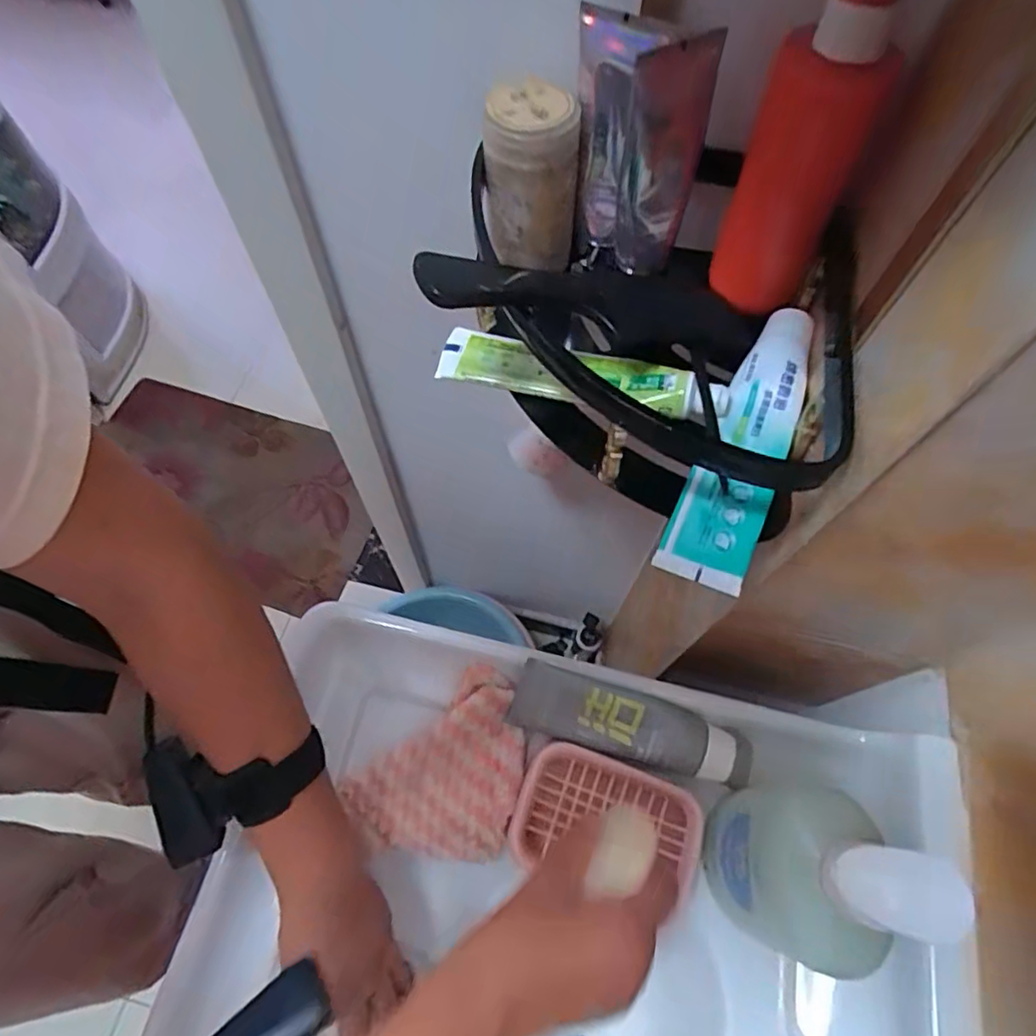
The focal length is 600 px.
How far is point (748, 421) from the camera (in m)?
0.32
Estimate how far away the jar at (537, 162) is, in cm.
36.1
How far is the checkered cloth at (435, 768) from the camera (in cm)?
43.7
